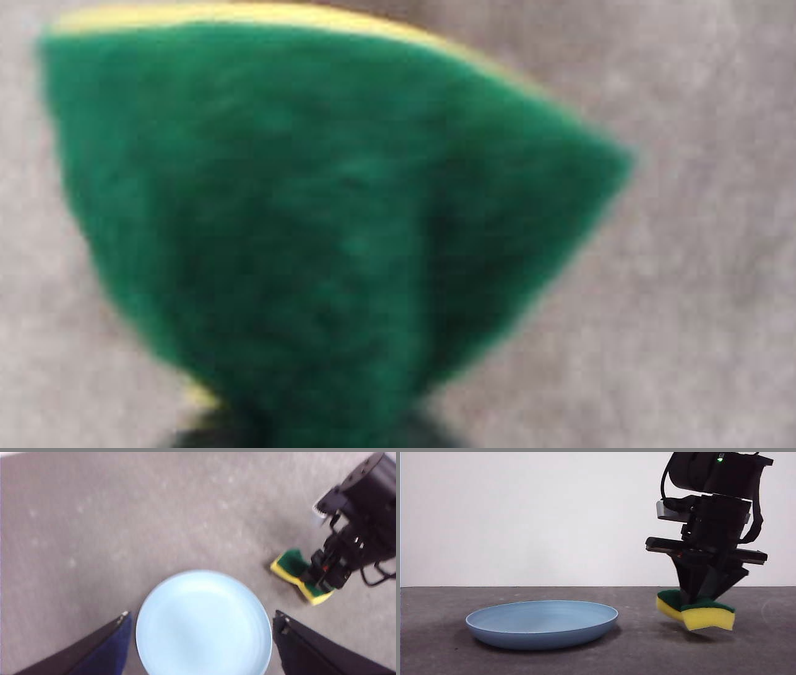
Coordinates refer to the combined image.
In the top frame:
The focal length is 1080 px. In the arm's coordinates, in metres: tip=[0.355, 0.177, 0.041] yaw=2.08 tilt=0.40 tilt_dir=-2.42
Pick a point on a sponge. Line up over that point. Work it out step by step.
Sponge: pixel (317, 217)
Going straight down, the gripper lands at: (326, 387)
Gap right in the image ~ 0.002 m
Gap up in the image ~ 0.025 m
Image right, in the arm's axes = (cos(yaw), sin(yaw)) = (cos(2.08), sin(2.08)) = (-0.487, 0.873)
Image up, in the arm's axes = (-sin(yaw), cos(yaw)) = (-0.873, -0.487)
Move = gap right * image right + gap up * image up = 0.002 * (-0.487, 0.873) + 0.025 * (-0.873, -0.487) = (-0.023, -0.010) m
Goal = tip + move = (0.355, 0.177) + (-0.023, -0.010) = (0.332, 0.167) m
Length of the move = sqrt((-0.023)**2 + (-0.010)**2) = 0.025 m
Lined up to begin with (within 0.02 m)? 0.025 >= 0.02, so no
